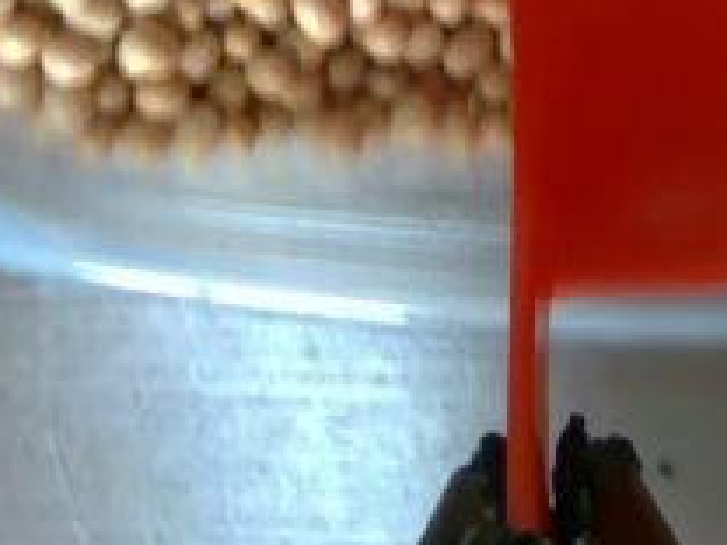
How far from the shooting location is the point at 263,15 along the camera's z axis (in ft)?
0.487

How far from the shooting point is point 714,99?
86 millimetres

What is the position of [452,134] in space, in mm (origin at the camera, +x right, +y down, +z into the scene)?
(12, -19, 152)

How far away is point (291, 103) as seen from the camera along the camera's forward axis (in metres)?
0.153

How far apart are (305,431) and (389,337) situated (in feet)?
0.095

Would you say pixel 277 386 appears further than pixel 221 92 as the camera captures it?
Yes

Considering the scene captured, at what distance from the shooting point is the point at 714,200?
8.8 centimetres

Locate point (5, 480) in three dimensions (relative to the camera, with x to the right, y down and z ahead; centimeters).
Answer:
(-7.4, 4.3, 25.8)

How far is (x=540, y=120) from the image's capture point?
8.6 centimetres

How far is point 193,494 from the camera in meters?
0.253

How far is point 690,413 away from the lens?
22.5cm

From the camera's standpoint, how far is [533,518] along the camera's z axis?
8.4 centimetres

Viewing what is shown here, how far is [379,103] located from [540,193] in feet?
0.224

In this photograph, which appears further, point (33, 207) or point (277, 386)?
point (277, 386)

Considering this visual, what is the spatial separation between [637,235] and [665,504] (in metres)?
0.161

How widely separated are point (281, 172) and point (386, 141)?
0.048ft

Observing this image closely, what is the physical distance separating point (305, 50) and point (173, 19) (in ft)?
0.057

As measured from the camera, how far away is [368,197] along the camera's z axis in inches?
6.13

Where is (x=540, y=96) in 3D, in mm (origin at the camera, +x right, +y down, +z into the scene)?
(14, -14, 85)
